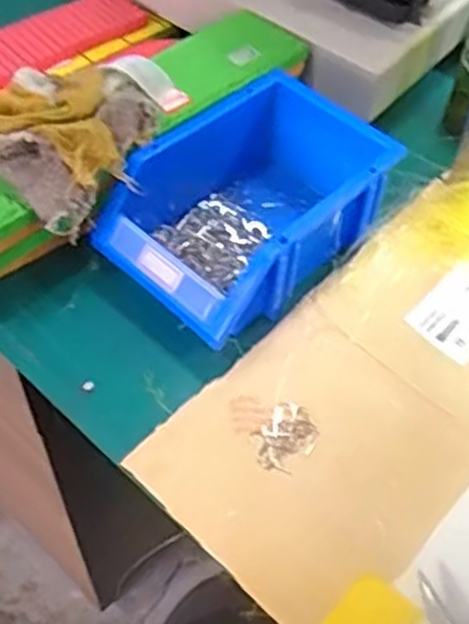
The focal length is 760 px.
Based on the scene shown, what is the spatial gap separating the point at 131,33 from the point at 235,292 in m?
0.33

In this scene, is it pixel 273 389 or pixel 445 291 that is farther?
pixel 445 291

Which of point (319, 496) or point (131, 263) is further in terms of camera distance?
point (131, 263)

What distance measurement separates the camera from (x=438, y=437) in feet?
1.48

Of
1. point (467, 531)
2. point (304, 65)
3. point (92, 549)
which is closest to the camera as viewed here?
point (467, 531)

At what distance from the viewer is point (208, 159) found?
20.95 inches

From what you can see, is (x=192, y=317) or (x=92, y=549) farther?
(x=92, y=549)

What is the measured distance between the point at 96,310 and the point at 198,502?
0.15 meters

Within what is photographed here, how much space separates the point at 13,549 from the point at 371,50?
887mm

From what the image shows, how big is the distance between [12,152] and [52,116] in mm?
32

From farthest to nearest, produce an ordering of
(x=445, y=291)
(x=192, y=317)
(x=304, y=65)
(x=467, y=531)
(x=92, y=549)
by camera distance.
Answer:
(x=92, y=549) → (x=304, y=65) → (x=445, y=291) → (x=192, y=317) → (x=467, y=531)

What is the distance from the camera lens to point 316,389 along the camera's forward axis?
1.528 feet

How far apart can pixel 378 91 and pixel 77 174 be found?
0.26m

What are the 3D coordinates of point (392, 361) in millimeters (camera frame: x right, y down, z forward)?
(101, 31, 482)

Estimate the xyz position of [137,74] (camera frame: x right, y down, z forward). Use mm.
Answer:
(-66, -162, 512)

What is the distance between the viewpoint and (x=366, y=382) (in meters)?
0.47

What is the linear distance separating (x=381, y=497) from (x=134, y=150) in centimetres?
26.2

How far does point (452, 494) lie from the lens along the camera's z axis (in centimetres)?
43.0

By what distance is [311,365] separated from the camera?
0.47 metres

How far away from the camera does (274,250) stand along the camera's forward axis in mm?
439

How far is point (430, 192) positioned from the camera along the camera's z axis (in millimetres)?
548

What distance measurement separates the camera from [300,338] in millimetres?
483

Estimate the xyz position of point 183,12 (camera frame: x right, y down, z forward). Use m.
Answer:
(-0.047, -0.276, 0.686)
